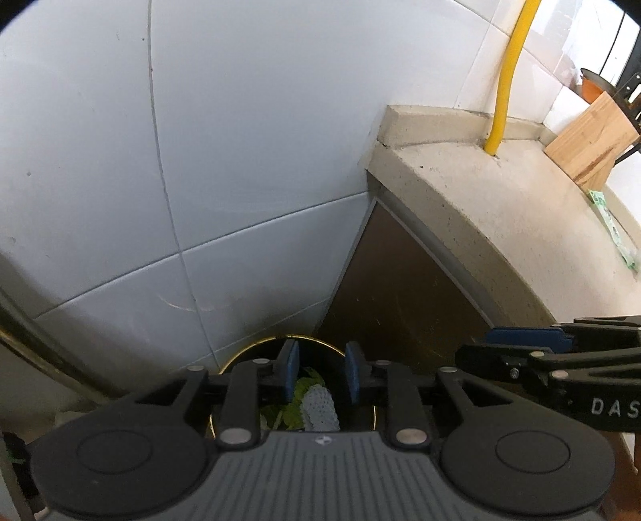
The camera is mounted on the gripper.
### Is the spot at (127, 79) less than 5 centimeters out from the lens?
no

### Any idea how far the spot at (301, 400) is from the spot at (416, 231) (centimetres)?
32.2 centimeters

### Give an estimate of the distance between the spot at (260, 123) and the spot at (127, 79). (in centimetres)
10.5 centimeters

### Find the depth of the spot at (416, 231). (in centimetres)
31.7 centimeters

